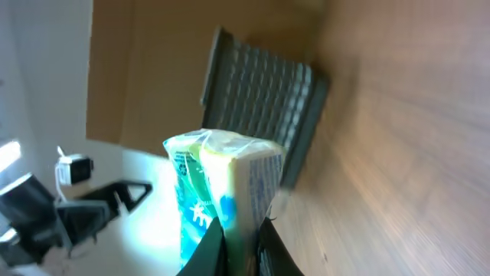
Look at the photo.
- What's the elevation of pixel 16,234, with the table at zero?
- Around 50.9 cm
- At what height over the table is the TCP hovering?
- Around 21.0 cm
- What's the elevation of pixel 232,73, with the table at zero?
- Around 22.4 cm
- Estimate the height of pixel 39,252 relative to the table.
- Around 48.7 cm
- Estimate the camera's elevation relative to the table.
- Around 22.8 cm
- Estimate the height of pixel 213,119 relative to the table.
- Around 24.3 cm
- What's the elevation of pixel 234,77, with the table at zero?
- Around 21.8 cm
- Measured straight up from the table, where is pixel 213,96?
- Around 25.3 cm
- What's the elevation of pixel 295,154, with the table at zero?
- Around 2.1 cm
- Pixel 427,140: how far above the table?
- Around 0.0 cm
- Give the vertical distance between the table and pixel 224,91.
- Around 23.2 cm
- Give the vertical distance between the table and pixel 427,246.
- Around 0.0 cm
